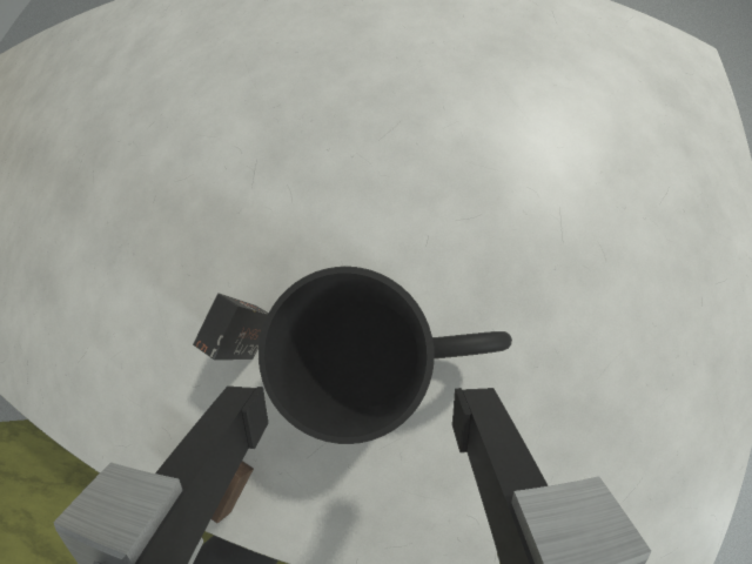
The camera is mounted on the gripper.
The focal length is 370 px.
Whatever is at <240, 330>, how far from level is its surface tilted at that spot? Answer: 90 degrees.
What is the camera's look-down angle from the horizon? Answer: 78 degrees.
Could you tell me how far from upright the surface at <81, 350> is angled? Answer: 90 degrees.
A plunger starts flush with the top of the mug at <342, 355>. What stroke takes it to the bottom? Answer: 73 mm.
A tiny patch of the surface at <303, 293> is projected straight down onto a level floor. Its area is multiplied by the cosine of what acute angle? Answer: 89 degrees.
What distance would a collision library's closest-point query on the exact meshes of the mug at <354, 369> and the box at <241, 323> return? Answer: 26 mm.
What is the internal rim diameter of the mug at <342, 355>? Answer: 71 mm.
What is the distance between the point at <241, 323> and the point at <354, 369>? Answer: 74 mm.
